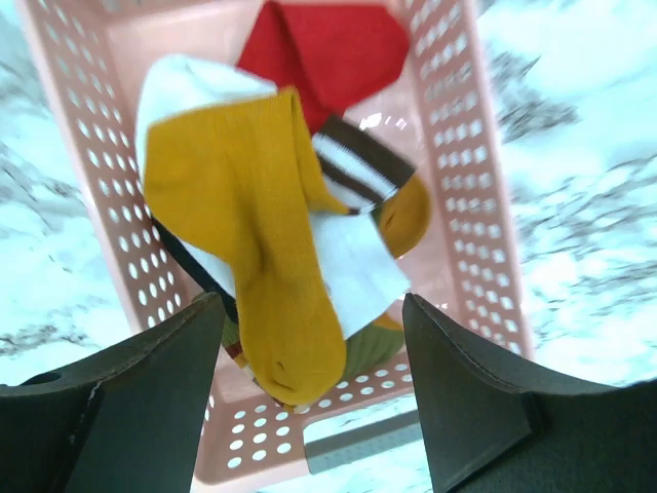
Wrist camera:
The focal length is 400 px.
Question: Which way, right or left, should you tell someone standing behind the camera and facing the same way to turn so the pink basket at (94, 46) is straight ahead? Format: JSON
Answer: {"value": "left"}

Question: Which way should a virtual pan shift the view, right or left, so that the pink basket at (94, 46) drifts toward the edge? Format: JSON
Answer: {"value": "right"}

